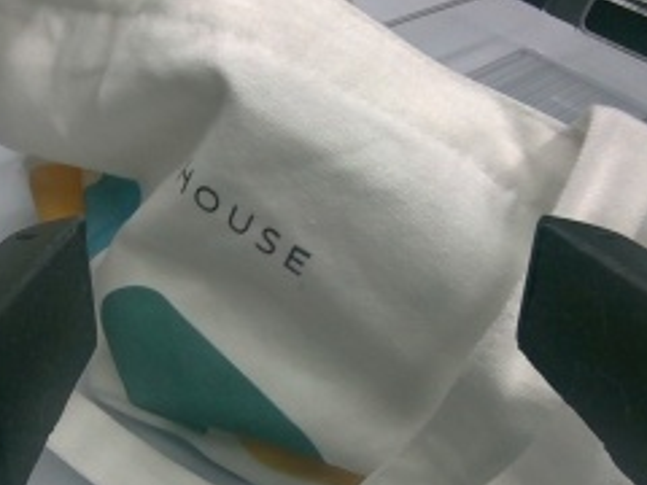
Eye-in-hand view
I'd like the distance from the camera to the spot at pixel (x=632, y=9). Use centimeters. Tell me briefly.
I'd say 50.6 centimetres.
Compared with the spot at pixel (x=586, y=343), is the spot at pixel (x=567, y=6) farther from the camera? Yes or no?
yes
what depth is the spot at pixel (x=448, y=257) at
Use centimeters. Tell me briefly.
16.8 centimetres or so.
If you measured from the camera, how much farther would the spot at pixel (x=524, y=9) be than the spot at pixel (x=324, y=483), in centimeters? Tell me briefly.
Roughly 44.6 centimetres farther from the camera.
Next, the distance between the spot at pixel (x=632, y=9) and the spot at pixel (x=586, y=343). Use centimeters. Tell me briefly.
I'd say 50.6 centimetres.
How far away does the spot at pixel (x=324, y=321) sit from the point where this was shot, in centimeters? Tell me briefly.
I'd estimate 18.7 centimetres.
